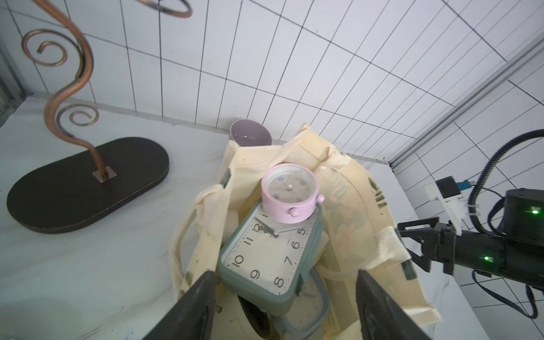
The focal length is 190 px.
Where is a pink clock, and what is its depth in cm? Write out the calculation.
Pixel: (289, 184)
Opposite edges: (262, 203), (318, 182)
Apparent size = sqrt((318 - 262)**2 + (203 - 182)**2) = 60 px
Physical size ~ 8.5 cm
Depth = focal length * physical size / apparent size = 190 * 8.5 / 60 = 26.9 cm
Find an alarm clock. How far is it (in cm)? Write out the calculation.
Pixel: (265, 263)
Opposite edges: (239, 225), (309, 269)
Apparent size = sqrt((309 - 239)**2 + (269 - 225)**2) = 83 px
Physical size ~ 10.4 cm
Depth = focal length * physical size / apparent size = 190 * 10.4 / 83 = 23.8 cm
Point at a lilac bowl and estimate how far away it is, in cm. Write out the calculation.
Pixel: (250, 133)
Opposite edges: (229, 132), (269, 132)
Apparent size = 269 - 229 = 40 px
Physical size ~ 10.7 cm
Depth = focal length * physical size / apparent size = 190 * 10.7 / 40 = 50.8 cm
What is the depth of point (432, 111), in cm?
69.5
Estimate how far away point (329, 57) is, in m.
0.479
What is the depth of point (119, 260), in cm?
29.8
